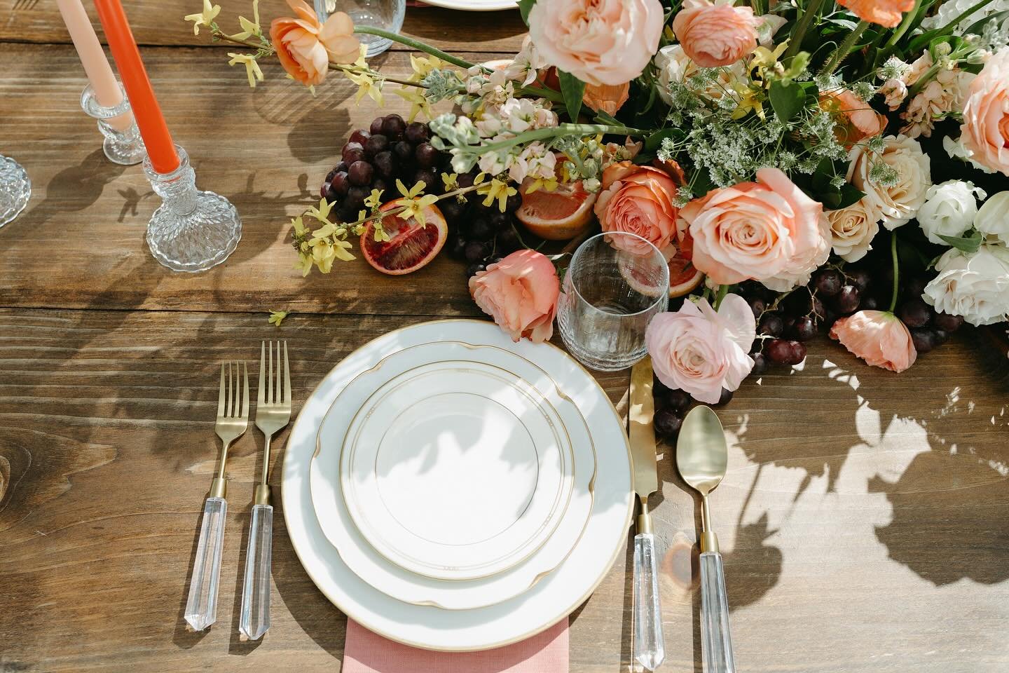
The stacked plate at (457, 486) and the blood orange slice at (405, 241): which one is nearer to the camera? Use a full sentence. Weighing the stacked plate at (457, 486) against the blood orange slice at (405, 241) for camera distance, the nearer is the stacked plate.
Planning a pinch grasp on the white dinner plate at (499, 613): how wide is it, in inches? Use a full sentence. The white dinner plate at (499, 613) is approximately 9.2 inches in width.
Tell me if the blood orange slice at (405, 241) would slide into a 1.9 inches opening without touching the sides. No.
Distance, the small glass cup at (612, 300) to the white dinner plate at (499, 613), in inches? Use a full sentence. The small glass cup at (612, 300) and the white dinner plate at (499, 613) are 9.9 inches apart.
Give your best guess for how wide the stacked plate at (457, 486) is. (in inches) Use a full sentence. The width across the stacked plate at (457, 486) works out to 9.4 inches.
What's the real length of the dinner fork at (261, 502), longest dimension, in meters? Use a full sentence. Taking its longest dimension, the dinner fork at (261, 502) measures about 0.204 meters.
